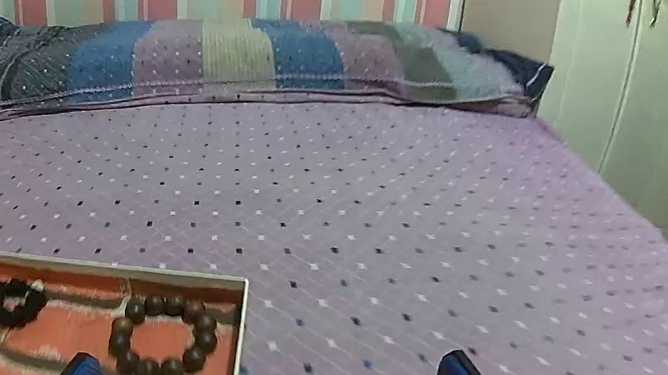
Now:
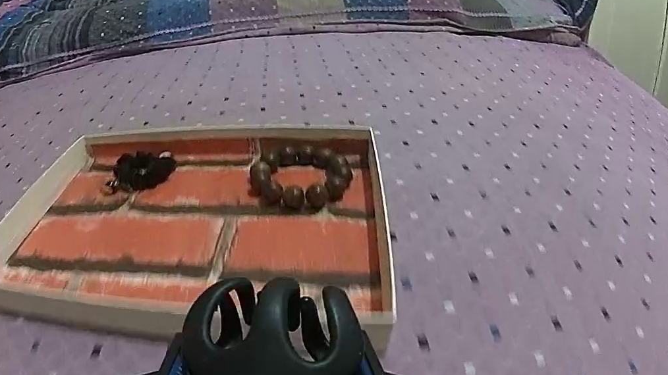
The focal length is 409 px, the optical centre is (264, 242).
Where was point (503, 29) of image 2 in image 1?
[446, 101]
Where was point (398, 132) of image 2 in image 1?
[289, 267]
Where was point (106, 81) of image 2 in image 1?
[16, 150]
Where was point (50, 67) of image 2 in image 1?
out of view
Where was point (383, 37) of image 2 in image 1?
[310, 111]
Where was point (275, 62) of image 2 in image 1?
[184, 144]
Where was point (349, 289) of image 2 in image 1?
out of view
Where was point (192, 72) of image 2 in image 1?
[98, 150]
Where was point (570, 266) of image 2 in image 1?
out of view
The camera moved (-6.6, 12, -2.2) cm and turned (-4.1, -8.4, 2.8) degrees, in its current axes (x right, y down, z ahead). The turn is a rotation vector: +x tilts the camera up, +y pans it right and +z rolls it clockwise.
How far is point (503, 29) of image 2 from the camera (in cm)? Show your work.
Match in image 1: (446, 101)
Lens distortion: too large to triangulate
Depth by eye: about 85.6 cm
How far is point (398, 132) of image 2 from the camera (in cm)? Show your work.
Match in image 1: (289, 267)
Lens distortion: too large to triangulate
Depth by eye: about 44.2 cm
